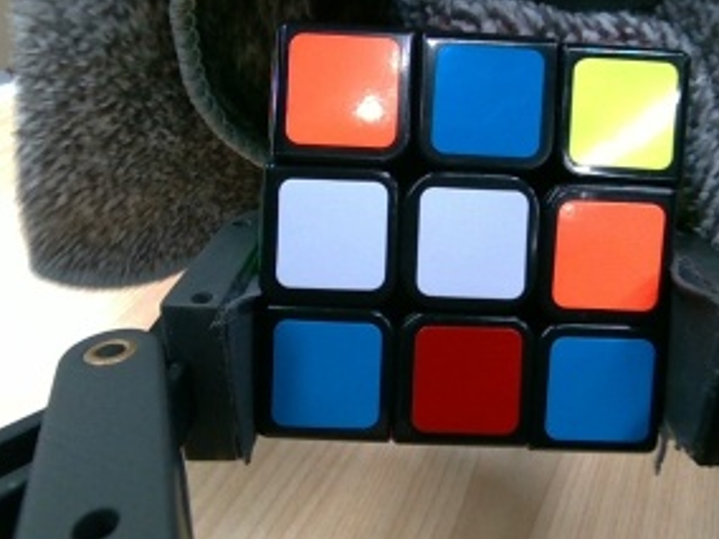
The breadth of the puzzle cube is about 6.0 centimeters.
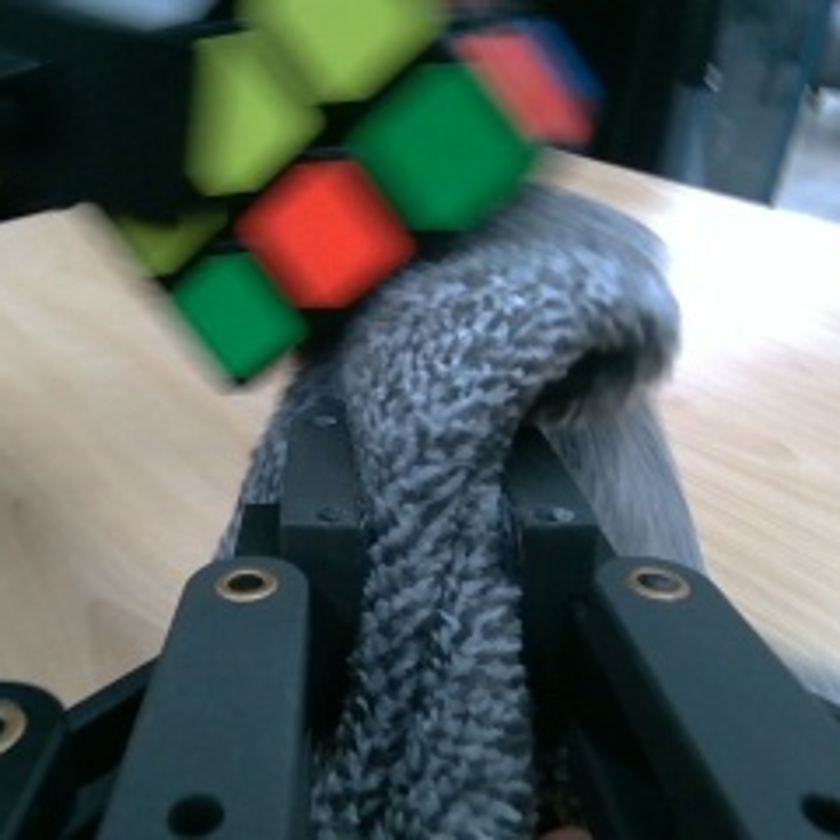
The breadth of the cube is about 1.6 centimeters.
